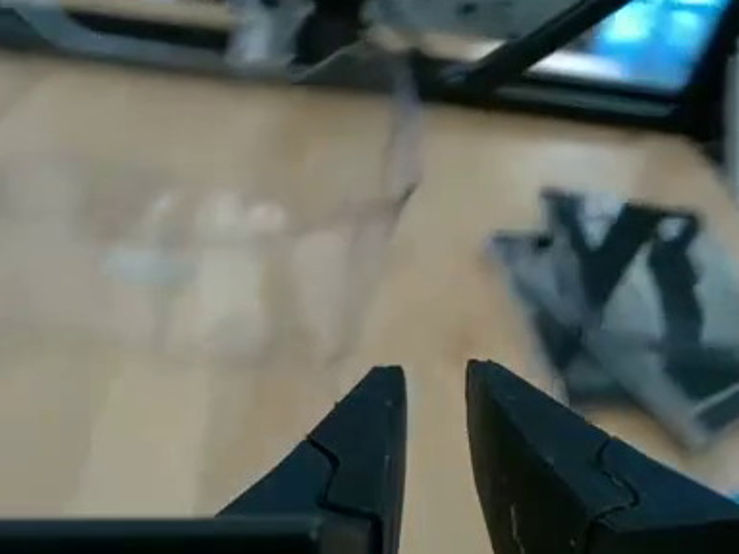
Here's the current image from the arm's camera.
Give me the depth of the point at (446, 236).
roughly 16.6 inches
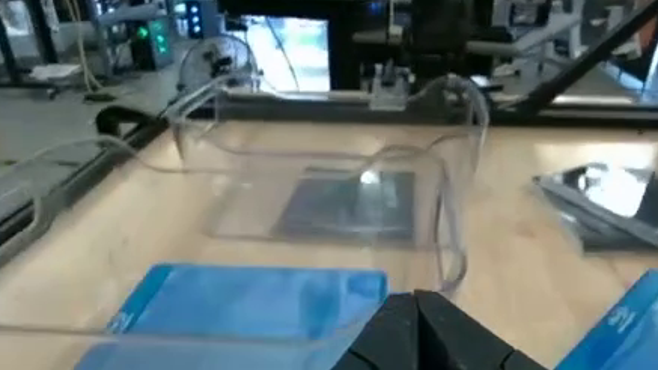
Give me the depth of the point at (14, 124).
roughly 127.9 inches
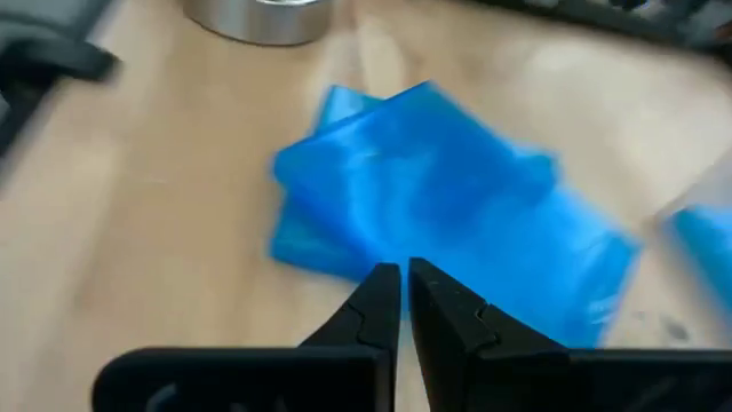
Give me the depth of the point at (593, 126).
roughly 13.1 inches
